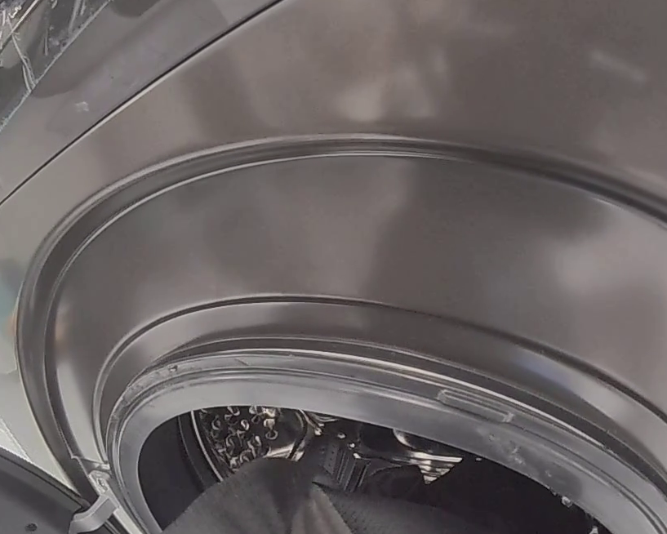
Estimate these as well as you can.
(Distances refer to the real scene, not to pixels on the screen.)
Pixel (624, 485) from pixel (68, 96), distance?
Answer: 213 mm
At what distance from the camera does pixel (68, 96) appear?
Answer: 111 mm
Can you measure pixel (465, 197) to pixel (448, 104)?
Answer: 23 mm
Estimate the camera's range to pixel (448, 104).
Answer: 85 mm
